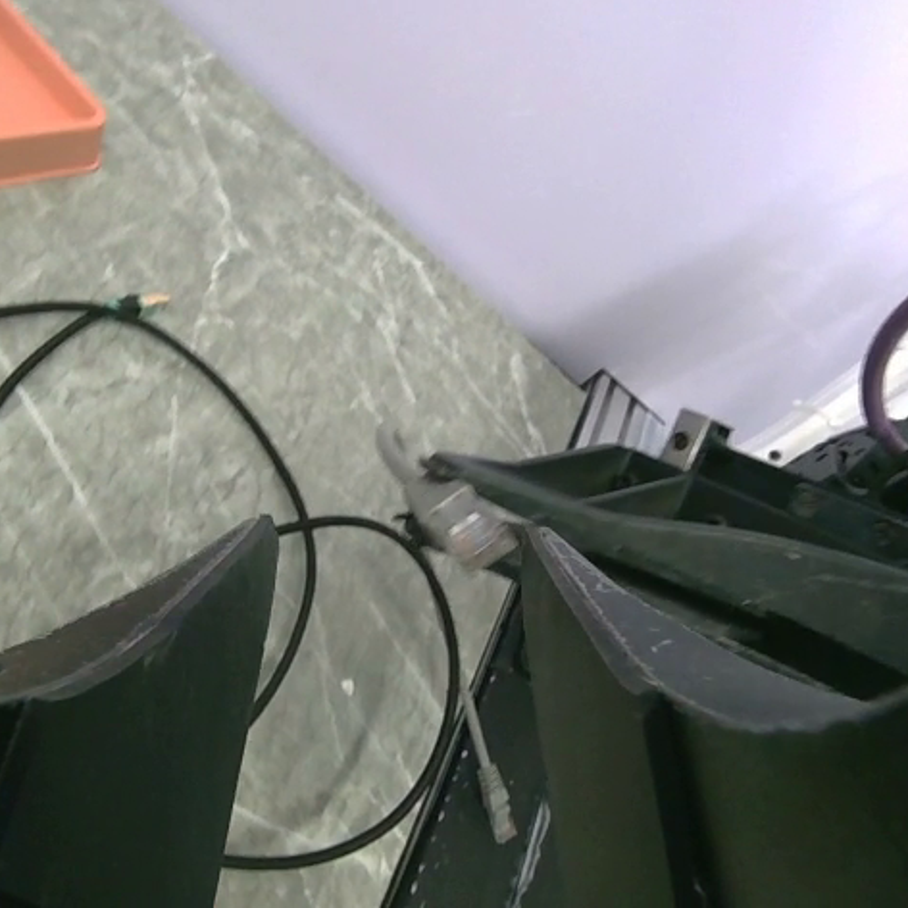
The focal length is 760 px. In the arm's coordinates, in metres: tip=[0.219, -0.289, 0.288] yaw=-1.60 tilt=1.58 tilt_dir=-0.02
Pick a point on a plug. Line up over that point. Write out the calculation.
Plug: at (462, 518)
Going straight down, the gripper lands at: (70, 826)
Gap right in the image ≈ 0.020 m
Gap up in the image ≈ 0.017 m
Image right, in the arm's axes = (cos(yaw), sin(yaw)) = (cos(-1.60), sin(-1.60)) = (-0.029, -1.000)
Image up, in the arm's axes = (-sin(yaw), cos(yaw)) = (1.000, -0.029)
Move = gap right × image right + gap up × image up = 0.020 × (-0.029, -1.000) + 0.017 × (1.000, -0.029) = (0.016, -0.020) m
Goal = tip + move = (0.219, -0.289) + (0.016, -0.020) = (0.235, -0.309) m
Distance to move = √(0.016² + (-0.020)²) = 0.026 m
Lined up before the move (within 0.02 m)? 0.026 ≥ 0.02, so no
